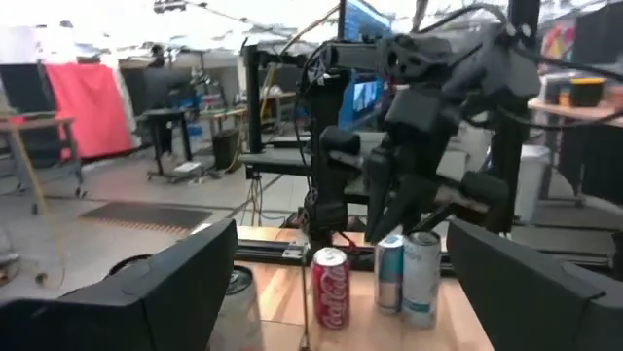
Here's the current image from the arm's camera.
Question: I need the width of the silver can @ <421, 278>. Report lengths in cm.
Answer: 5.5 centimeters

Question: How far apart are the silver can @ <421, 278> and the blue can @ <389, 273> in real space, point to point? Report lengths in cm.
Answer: 5.7 centimeters

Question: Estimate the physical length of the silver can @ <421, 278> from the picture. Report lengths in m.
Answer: 0.159 meters

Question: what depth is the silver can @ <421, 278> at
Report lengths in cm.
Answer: 49.3 centimeters

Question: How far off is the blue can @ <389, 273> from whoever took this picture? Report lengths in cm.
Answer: 53.5 centimeters

